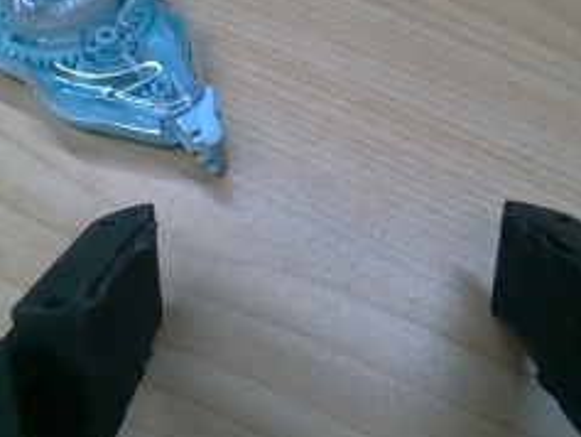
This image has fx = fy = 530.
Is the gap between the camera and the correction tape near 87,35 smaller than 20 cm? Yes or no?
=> yes
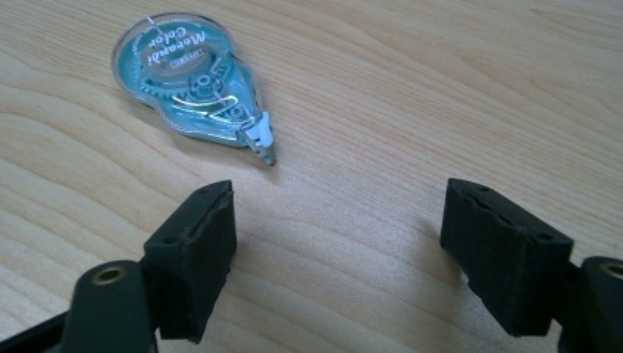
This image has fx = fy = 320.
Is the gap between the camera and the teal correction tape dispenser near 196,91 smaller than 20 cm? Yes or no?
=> yes
